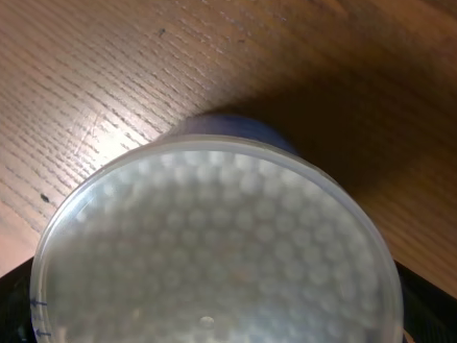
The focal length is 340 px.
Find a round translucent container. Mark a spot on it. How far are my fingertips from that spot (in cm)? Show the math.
Where the fingertips would meet: pixel (201, 278), depth ≈ 9.5 cm
Round translucent container: pixel (211, 245), depth ≈ 7.3 cm
Forward = object depth - fingertip depth = 7.3 - 9.5 = -2.2 cm
Right of the fingertips ≈ 0.2 cm
Down from the fingertips ≈ -1.5 cm
Total distance = √(forward² + right² + down²) = √((-2.2)² + 0.2² + (-1.5)²) = 2.7 cm
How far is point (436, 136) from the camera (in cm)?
13.3
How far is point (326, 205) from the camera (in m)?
0.070
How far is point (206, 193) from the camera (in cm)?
7.1
